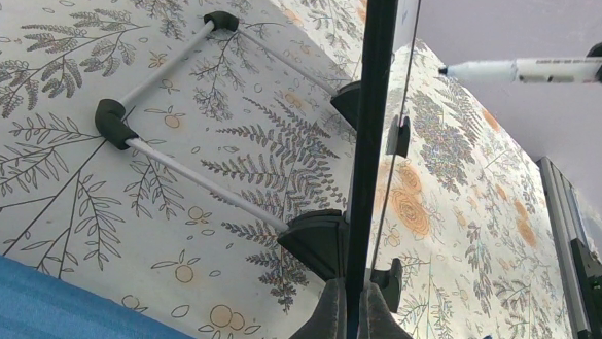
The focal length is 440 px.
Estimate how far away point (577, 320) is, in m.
0.481
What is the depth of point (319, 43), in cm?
40.6
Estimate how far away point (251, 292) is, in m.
0.215
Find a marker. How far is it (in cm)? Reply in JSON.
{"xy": [532, 70], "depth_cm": 19.4}
